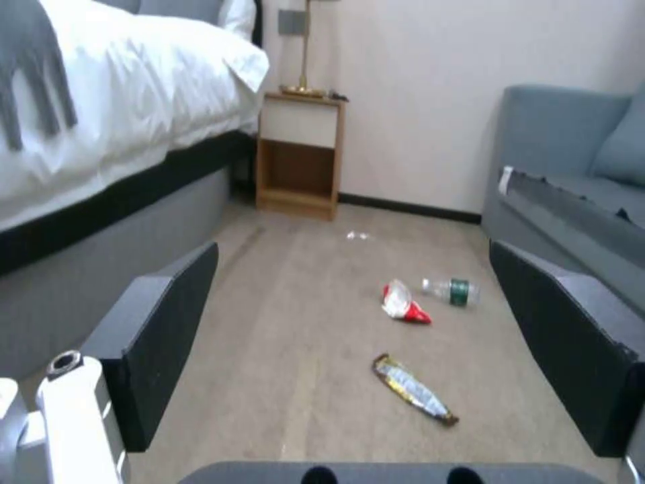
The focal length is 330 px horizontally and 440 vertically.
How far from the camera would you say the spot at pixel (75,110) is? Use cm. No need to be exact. 57 centimeters.
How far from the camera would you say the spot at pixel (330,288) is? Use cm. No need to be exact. 110 centimeters.
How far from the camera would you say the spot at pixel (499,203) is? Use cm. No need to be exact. 156 centimeters.
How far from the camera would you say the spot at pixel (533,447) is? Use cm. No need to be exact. 64 centimeters.
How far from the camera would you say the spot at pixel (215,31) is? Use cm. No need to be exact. 129 centimeters.
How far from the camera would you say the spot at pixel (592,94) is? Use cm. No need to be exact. 152 centimeters.
